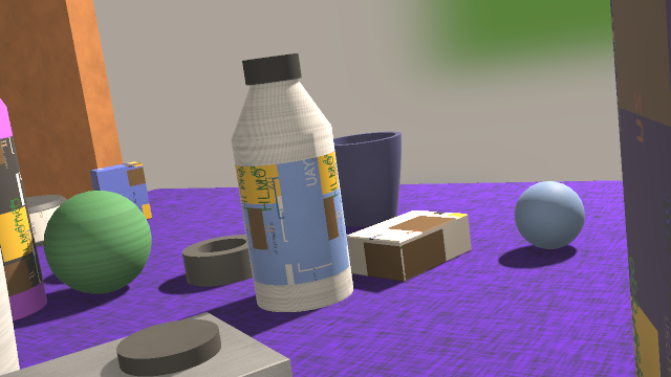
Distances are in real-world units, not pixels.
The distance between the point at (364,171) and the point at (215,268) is 0.143 m.
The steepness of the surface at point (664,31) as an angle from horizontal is 90 deg.
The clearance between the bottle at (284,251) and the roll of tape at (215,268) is 0.033 m.
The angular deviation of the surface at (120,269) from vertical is 26 deg.
